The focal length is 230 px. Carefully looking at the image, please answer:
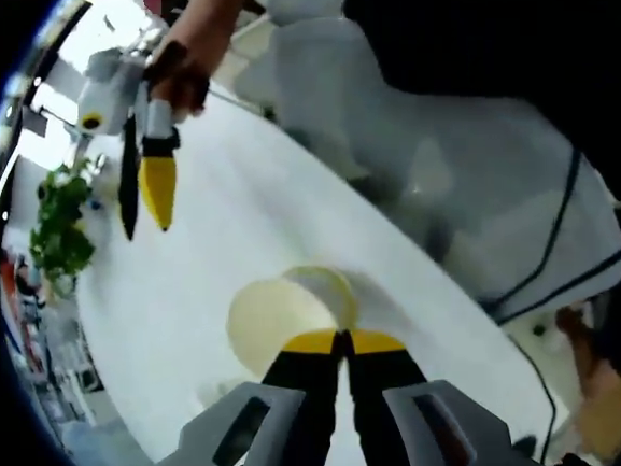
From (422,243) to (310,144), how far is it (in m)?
0.202

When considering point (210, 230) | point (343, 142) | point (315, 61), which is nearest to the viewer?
point (315, 61)

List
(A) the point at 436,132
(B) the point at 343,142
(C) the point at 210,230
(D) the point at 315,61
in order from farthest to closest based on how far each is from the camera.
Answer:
(C) the point at 210,230, (B) the point at 343,142, (D) the point at 315,61, (A) the point at 436,132

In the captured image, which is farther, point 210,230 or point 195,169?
point 195,169

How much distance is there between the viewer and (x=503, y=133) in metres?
0.115

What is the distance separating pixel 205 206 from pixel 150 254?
7.40 inches

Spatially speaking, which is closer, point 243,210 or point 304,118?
point 304,118

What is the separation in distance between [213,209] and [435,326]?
35.2 centimetres

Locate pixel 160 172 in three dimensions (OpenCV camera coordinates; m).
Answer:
(-0.111, -0.043, 0.137)

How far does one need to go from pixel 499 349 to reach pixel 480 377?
4.3cm

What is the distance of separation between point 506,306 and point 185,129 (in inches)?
25.54

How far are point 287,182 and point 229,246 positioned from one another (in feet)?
0.410

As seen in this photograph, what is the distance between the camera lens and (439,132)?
0.160 metres

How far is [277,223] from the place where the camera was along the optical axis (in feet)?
0.985

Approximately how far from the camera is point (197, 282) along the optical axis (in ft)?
1.092

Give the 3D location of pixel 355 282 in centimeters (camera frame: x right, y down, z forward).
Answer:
(5.1, 5.7, 25.5)

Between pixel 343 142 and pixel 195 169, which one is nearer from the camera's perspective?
pixel 343 142

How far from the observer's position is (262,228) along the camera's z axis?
307mm

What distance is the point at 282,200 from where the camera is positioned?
303 millimetres

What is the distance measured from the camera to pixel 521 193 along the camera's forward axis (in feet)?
0.406

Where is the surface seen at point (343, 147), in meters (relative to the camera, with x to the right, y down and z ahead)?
(0.040, -0.105, 0.267)

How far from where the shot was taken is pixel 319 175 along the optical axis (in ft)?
0.957

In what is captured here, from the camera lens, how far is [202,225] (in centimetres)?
34.7
